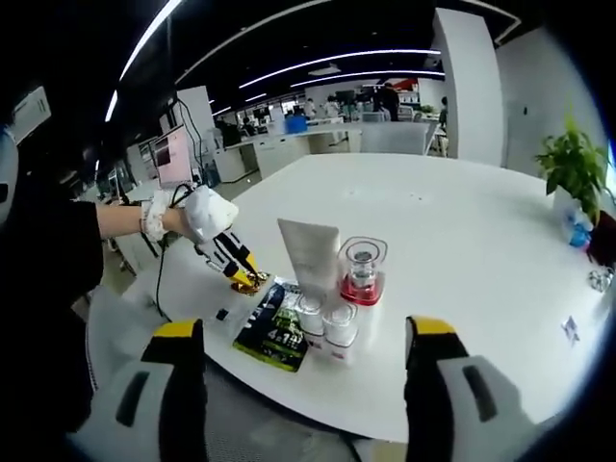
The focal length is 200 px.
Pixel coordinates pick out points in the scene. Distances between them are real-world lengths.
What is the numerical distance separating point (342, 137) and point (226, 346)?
421.5 centimetres

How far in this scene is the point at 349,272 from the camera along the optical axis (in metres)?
0.165

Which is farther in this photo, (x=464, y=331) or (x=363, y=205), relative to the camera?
(x=363, y=205)

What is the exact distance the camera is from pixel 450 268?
0.301 meters

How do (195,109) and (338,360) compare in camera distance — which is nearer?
(338,360)

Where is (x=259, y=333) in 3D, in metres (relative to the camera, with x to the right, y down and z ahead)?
(-0.070, 0.160, 0.277)

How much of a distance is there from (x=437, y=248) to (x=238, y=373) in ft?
1.392

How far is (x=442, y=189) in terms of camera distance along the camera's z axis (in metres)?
0.561

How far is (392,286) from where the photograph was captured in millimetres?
308

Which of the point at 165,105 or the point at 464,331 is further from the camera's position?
the point at 165,105

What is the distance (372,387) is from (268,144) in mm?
3108

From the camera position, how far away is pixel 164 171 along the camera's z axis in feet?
2.400

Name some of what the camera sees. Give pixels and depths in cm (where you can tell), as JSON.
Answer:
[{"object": "white tube", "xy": [310, 253], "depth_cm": 17.8}, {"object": "potted plant", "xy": [576, 164]}, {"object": "sachet", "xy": [274, 334], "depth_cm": 27.2}]

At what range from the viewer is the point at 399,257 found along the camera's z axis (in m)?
0.360

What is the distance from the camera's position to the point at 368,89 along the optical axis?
3.762m

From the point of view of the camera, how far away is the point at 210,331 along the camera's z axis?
0.954 ft

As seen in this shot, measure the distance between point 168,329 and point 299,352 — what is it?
0.209m

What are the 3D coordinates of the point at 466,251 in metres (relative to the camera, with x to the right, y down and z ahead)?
(0.335, 0.045, 0.320)
